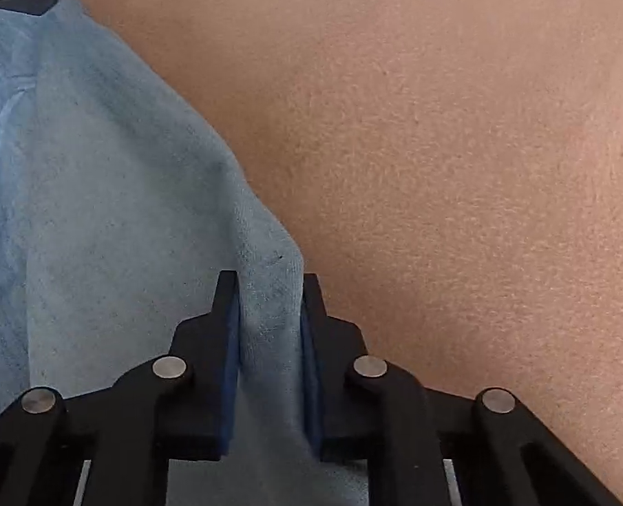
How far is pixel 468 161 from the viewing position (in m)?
0.17

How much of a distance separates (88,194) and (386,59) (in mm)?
147

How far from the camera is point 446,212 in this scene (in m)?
0.16

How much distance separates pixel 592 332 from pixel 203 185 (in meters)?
0.16

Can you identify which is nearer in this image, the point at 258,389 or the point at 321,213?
the point at 258,389

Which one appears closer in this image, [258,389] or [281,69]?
[258,389]

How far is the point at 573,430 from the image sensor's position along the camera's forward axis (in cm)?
12.7

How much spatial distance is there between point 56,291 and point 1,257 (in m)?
0.04

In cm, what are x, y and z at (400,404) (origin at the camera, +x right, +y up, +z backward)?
(1.7, -2.9, -7.5)

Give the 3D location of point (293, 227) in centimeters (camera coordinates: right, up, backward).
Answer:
(-0.7, 1.0, -16.1)

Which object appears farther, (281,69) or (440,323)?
(281,69)

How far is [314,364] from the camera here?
0.09 meters

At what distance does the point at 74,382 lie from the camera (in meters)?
0.12

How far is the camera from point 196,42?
7.92 inches

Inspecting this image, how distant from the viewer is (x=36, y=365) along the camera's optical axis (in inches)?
4.93

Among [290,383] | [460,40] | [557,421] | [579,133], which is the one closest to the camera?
[290,383]

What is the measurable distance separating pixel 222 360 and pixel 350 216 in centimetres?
8.9

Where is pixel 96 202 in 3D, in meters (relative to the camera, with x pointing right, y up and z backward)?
(-0.082, 0.017, -0.147)

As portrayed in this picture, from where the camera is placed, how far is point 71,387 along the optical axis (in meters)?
0.12

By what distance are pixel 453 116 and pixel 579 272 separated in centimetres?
8.7

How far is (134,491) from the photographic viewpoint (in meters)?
0.05

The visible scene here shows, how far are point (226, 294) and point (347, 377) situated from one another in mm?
40

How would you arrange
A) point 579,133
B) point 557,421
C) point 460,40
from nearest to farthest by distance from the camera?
point 557,421 → point 579,133 → point 460,40
